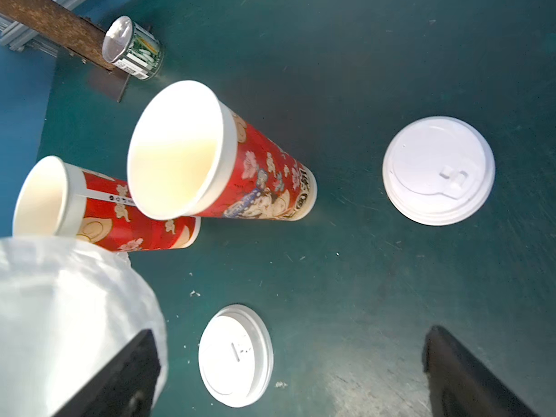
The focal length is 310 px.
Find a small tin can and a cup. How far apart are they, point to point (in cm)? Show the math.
Small tin can: at (130, 46), depth ≈ 48.0 cm
Cup: at (72, 201), depth ≈ 26.4 cm
Offset in the image plane ≈ 21.9 cm
Depth offset = 48.0 − 26.4 = 21.6 cm
Total distance = √(offset in the image plane² + depth offset²) = √(21.9² + 21.6²) = 30.8 cm
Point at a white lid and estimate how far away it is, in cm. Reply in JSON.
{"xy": [439, 167], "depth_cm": 26.2}
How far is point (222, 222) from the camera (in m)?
0.39
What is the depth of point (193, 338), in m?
0.37
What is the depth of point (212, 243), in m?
0.39
